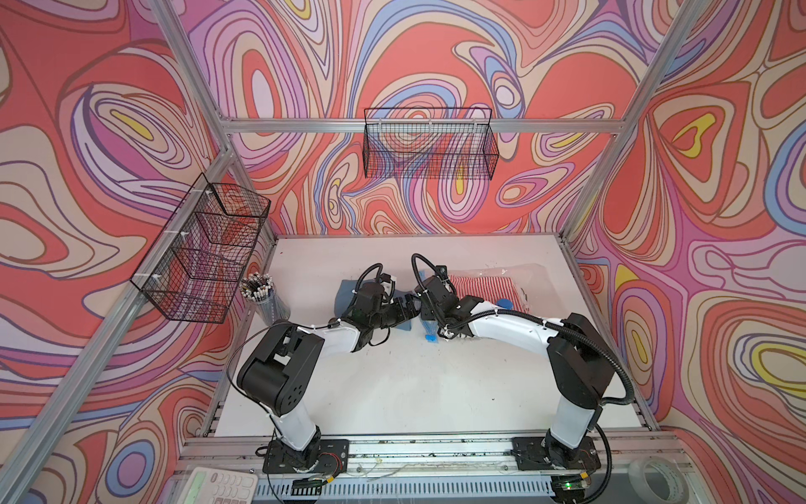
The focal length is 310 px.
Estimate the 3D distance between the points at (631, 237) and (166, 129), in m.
1.26
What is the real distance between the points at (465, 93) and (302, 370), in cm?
83.0
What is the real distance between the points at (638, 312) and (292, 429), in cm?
94.8
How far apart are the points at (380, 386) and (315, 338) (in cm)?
42.2
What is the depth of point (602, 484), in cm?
70.2
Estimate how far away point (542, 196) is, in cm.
113.4
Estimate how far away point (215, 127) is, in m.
0.89
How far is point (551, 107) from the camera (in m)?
0.90
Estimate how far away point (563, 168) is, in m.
1.05
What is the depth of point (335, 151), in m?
1.00
